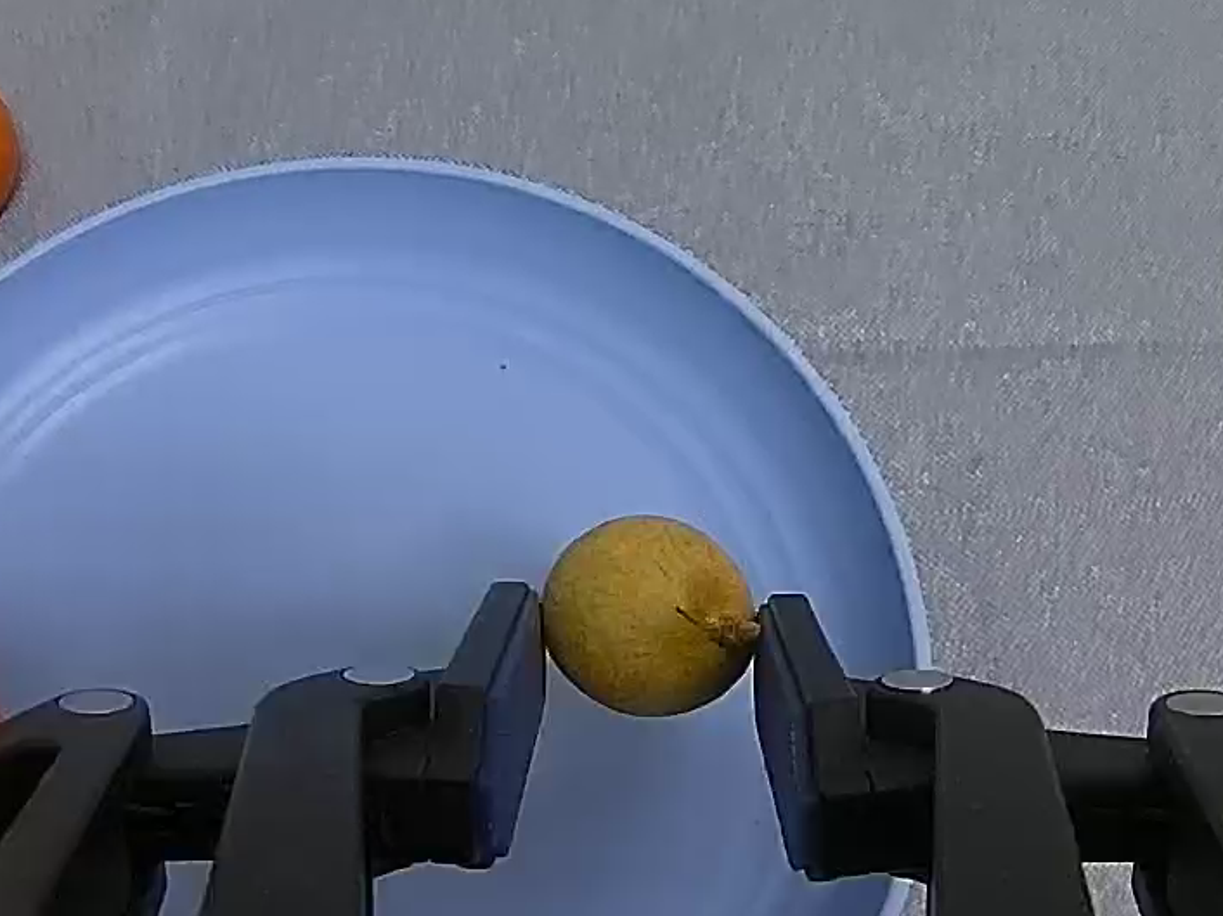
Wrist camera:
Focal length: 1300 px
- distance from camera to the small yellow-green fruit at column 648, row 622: 0.14 m
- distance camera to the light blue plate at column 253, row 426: 0.24 m
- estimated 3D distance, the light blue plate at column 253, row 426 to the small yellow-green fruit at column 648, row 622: 0.13 m
